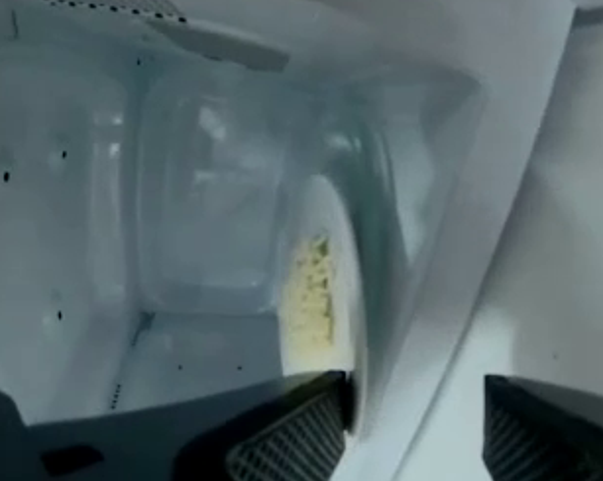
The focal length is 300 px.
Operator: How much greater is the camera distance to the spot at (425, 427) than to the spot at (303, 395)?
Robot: 6.5cm
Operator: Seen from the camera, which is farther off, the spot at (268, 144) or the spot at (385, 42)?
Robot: The spot at (268, 144)
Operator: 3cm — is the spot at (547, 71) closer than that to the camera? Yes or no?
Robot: No
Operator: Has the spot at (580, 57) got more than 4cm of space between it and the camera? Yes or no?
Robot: Yes
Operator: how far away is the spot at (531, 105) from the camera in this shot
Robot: 7.1cm
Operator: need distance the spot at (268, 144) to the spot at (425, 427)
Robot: 27.7cm
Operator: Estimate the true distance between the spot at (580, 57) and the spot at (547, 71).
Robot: 2.7cm
